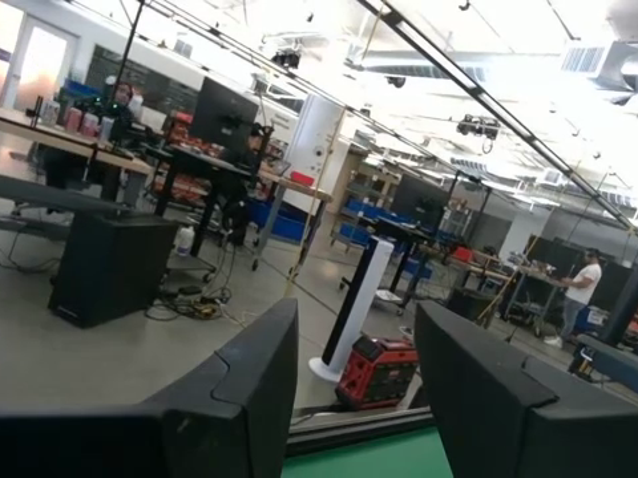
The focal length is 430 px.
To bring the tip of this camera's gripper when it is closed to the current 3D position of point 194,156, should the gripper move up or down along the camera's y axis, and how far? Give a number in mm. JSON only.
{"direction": "up", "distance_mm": 545}

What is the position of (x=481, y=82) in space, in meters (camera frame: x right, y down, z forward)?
(1.371, -1.314, 3.616)

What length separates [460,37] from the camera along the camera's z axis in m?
3.675

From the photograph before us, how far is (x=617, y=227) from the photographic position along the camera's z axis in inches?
170.79

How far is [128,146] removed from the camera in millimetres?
2277

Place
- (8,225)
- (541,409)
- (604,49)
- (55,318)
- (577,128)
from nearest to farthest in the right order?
(541,409), (55,318), (8,225), (604,49), (577,128)

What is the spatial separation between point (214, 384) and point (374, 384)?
6.772ft

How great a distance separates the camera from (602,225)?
4.388 meters

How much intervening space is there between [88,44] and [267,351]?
4593 mm

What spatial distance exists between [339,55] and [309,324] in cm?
316.3

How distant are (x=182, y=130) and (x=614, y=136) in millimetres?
3957

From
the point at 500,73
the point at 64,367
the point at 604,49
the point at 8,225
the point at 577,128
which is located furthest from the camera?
the point at 577,128

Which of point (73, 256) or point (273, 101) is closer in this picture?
point (73, 256)

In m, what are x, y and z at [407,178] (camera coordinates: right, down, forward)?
(0.725, -0.495, 3.535)

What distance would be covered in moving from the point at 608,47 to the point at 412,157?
2.225 metres

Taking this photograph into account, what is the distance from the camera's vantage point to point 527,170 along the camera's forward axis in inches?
182.77

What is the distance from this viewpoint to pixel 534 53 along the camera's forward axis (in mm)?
3416

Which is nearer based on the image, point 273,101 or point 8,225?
point 8,225

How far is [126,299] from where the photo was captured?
6.955 feet

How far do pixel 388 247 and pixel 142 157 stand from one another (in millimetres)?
1443

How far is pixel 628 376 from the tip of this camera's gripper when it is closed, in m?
1.007

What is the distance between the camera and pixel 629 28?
2870 millimetres

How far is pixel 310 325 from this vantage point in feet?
9.316

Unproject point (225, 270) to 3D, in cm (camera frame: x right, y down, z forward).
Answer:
(-70.2, 23.5, 323.1)

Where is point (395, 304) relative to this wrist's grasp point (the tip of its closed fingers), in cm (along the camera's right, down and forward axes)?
(62.4, 52.6, 345.7)

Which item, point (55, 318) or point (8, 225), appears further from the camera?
point (8, 225)

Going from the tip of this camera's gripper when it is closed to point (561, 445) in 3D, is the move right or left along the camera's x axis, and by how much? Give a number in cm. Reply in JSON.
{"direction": "right", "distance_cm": 2.0}
